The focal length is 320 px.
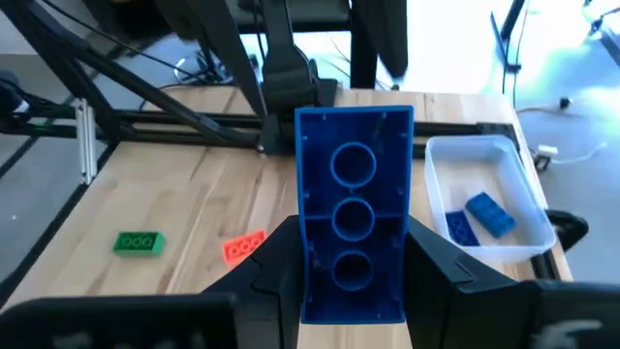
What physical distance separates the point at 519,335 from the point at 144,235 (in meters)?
0.519

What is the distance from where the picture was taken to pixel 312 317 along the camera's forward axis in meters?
0.092

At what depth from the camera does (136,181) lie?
0.559 m

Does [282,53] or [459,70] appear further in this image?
[459,70]

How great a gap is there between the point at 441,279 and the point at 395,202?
0.027 m

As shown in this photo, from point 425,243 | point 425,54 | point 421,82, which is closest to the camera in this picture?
point 425,243

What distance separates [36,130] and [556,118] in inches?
90.50

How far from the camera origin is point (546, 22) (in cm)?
242.5

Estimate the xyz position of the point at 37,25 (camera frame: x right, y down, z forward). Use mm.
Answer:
(-388, -208, 434)

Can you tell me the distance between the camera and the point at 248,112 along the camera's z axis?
641 mm

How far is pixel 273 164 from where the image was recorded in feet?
1.847

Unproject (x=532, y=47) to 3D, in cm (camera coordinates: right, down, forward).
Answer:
(155.7, -92.6, 224.4)

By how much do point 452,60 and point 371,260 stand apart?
242.5 cm

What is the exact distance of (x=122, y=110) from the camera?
0.627 metres

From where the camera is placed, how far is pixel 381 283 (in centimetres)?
9.3

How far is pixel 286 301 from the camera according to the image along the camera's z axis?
0.219ft

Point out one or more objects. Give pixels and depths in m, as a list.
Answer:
- held block (354, 228): 0.090 m

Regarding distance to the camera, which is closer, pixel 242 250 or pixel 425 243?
pixel 425 243
